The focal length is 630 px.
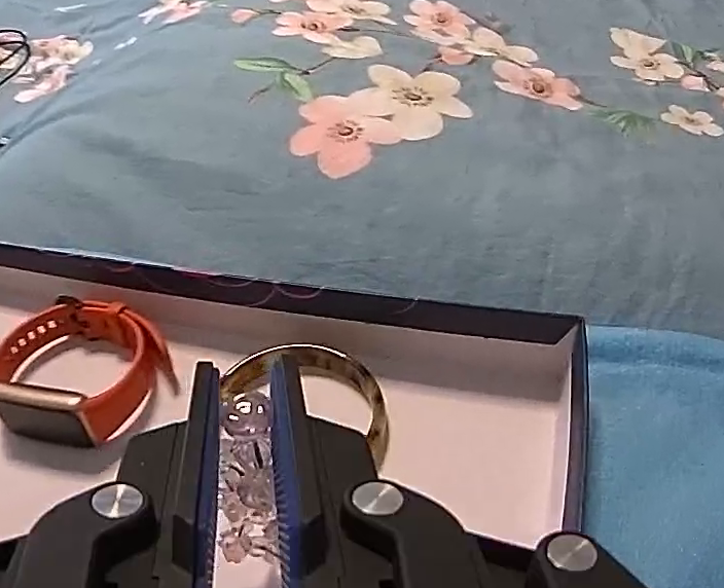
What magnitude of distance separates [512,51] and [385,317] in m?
0.479

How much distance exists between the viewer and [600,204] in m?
0.388

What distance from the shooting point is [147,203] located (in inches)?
17.01

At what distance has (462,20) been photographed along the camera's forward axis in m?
0.642

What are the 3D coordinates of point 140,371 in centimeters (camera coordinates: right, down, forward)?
(-7.7, 2.9, 21.3)

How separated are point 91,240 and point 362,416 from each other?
297 mm

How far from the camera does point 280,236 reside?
1.337 ft

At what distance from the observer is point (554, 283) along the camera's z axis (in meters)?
0.365

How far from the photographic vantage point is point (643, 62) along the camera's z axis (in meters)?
0.605

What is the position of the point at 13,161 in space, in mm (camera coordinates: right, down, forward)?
(-297, -111, 475)

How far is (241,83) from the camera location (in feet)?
1.583

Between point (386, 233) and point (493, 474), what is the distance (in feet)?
0.734

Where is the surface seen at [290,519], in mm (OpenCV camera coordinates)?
(-9, 30, 81)

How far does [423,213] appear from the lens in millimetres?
399

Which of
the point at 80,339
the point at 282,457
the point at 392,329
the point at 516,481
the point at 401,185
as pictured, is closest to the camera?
the point at 282,457

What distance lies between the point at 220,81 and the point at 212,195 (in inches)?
4.81

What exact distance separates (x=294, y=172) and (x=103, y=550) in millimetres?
374

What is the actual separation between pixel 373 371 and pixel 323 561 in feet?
0.490

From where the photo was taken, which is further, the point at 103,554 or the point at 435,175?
the point at 435,175

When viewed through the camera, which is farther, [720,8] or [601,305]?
[720,8]

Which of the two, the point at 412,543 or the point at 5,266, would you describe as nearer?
the point at 412,543

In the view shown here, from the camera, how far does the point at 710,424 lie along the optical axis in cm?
19.2

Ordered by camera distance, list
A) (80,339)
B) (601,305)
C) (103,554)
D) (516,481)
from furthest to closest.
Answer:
(601,305) > (80,339) > (516,481) > (103,554)
